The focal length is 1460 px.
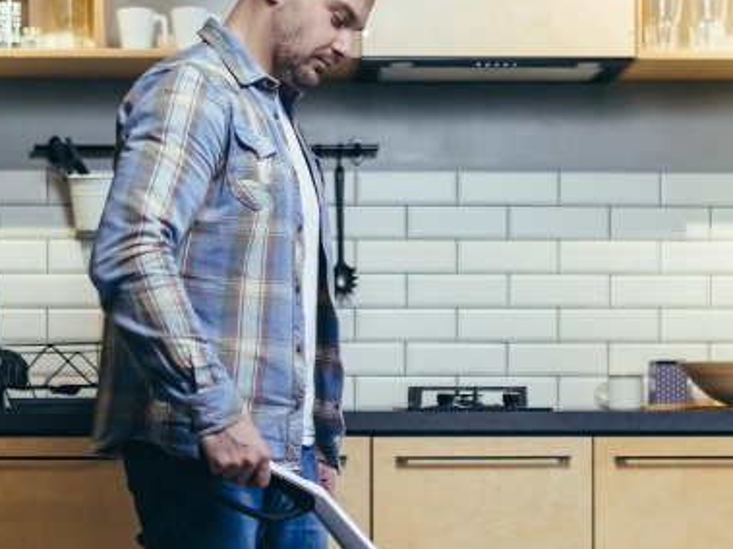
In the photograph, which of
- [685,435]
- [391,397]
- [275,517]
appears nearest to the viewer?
[275,517]

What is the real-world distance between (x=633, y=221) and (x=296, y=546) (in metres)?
1.62

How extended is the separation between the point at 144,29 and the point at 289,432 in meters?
1.45

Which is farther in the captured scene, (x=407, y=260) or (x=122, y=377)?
(x=407, y=260)

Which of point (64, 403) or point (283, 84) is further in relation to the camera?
point (64, 403)

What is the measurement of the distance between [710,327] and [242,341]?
175 centimetres

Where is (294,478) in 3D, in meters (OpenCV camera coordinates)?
(-0.10, 0.28, 1.96)

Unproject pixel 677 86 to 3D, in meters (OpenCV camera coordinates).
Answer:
(0.74, -0.44, 3.55)

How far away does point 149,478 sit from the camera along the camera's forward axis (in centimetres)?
204

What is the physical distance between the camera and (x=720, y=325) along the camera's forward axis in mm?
3491

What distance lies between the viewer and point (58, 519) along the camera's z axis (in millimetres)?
2770

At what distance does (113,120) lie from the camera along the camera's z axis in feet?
11.6

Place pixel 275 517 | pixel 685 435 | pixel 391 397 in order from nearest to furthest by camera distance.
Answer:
pixel 275 517
pixel 685 435
pixel 391 397

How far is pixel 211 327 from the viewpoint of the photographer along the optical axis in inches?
80.1

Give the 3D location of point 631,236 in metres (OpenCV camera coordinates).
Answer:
(0.63, -0.09, 3.51)

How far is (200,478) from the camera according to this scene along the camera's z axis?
199cm

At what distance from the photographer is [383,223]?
3.50 m

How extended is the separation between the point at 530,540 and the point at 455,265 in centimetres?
87

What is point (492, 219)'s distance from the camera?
11.5 feet

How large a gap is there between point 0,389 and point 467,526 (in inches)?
44.2

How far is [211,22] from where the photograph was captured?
223 cm

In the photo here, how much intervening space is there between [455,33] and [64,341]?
1.14 m

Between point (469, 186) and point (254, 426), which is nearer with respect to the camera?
point (254, 426)
